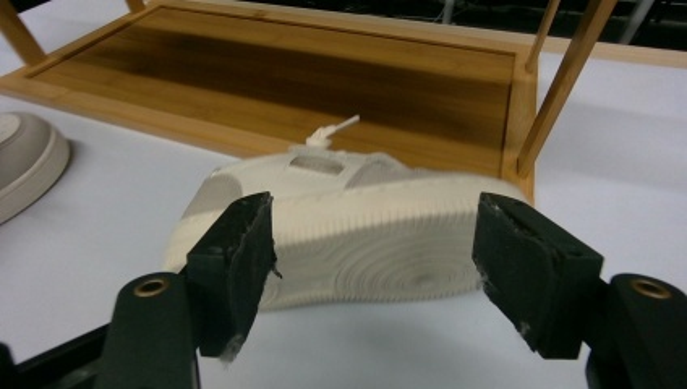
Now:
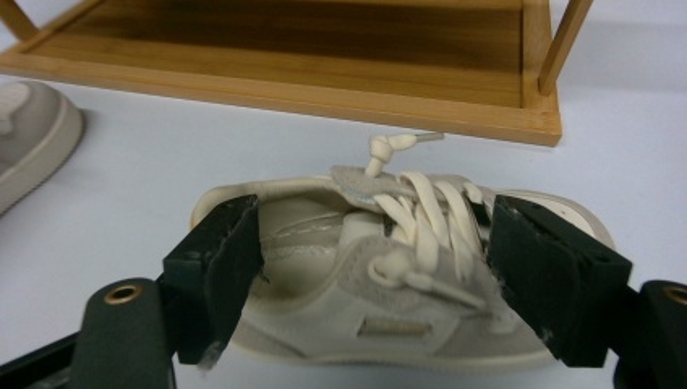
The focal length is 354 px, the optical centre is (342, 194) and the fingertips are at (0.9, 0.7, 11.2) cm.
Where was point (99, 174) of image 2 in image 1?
[75, 211]
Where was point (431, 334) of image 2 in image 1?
out of view
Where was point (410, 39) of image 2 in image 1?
[400, 103]
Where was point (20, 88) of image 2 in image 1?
[11, 119]
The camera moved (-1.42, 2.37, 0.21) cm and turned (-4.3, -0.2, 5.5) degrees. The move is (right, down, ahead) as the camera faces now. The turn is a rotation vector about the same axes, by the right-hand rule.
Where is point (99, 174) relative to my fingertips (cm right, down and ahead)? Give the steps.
In image 1: (75, 211)
Lens distortion: small
Without the rotation = (75, 211) rotated by (4.3, 0.2, -5.5) degrees = (79, 210)
Parallax in y = 210 - 174 = 36 px
Pixels from centre = 210 - 194 = 16 px
Depth = (focal length · move down - pixels from centre · move ahead) / parallax = (354 · 2.37 - 16 · 0.21) / 36 = (838.98 - 3.36) / 36 = 835.62 / 36 = 23.2 cm
Right of the camera ≈ -16.1 cm
Down from the camera ≈ -1.3 cm
From the fingertips = (right, down, depth) - fingertips = (-16.1, -1.3, 23.2) - (0.9, 0.7, 11.2) = (-17.0, -2.0, 12.0) cm
Between the fingers? no
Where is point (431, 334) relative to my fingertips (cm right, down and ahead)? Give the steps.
In image 1: out of view, so can't triangulate
Depth ≈ 10.6 cm
Right of the camera = (x - centre x) · depth / focal length = (431 - 342) · 10.6 / 354 = 2.7 cm
Down from the camera = (y - centre y) · depth / focal length = (334 - 194) · 10.6 / 354 = 4.2 cm
From the fingertips = (right, down, depth) - fingertips = (2.7, 4.2, 10.6) - (0.9, 0.7, 11.2) = (1.8, 3.5, -0.6) cm
Between the fingers? no
